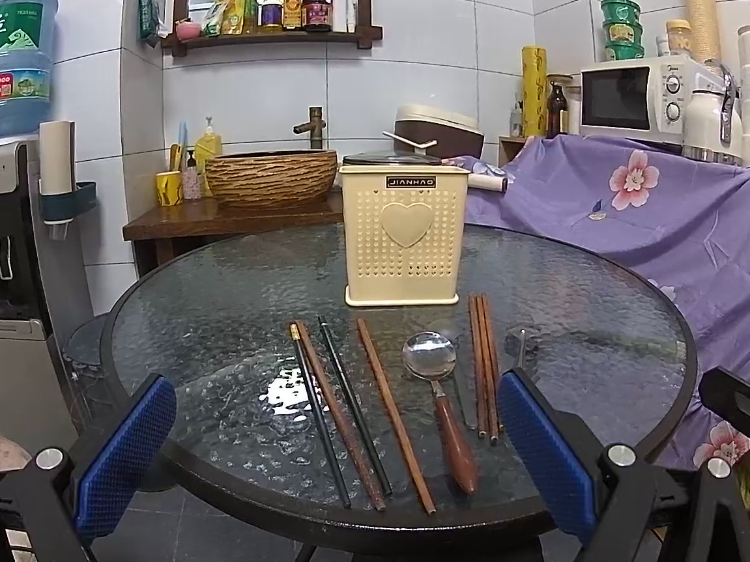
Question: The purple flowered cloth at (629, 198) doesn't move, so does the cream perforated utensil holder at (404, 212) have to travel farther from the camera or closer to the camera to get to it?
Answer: Farther.

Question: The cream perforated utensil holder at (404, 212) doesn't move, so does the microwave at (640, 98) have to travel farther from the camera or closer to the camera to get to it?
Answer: Closer.

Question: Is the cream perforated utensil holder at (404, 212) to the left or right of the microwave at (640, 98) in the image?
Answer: Left.

